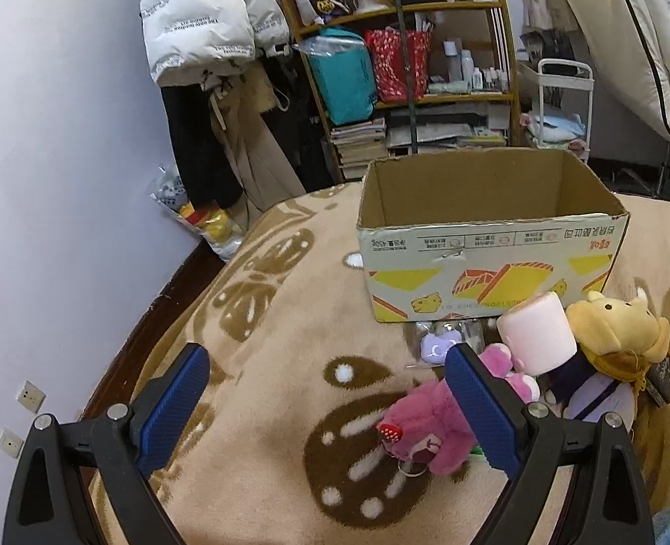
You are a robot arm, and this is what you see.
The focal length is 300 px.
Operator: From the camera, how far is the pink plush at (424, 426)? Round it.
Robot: It's about 7 in away.
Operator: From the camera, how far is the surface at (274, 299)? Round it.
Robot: It's about 15 in away.
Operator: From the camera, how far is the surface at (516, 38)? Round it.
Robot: It's about 28 in away.
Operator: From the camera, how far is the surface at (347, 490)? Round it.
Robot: It's about 8 in away.
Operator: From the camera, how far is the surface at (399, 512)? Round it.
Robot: It's about 7 in away.
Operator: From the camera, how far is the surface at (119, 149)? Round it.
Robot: It's about 32 in away.
